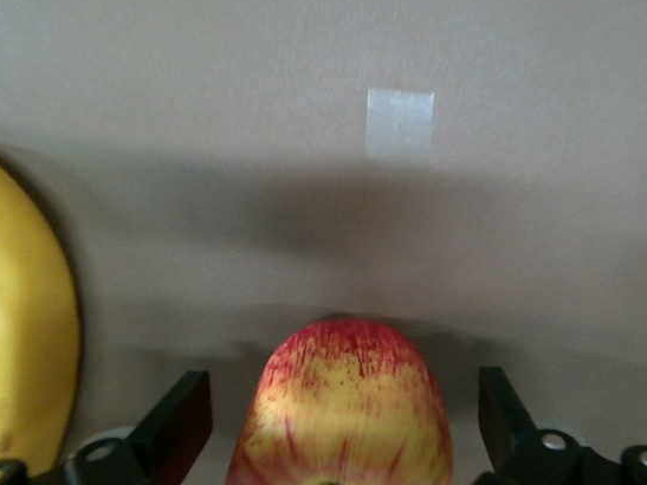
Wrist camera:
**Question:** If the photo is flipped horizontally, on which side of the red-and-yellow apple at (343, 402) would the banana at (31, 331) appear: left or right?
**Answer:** right

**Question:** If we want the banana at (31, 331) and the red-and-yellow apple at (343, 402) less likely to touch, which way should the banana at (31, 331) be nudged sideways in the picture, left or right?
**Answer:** left

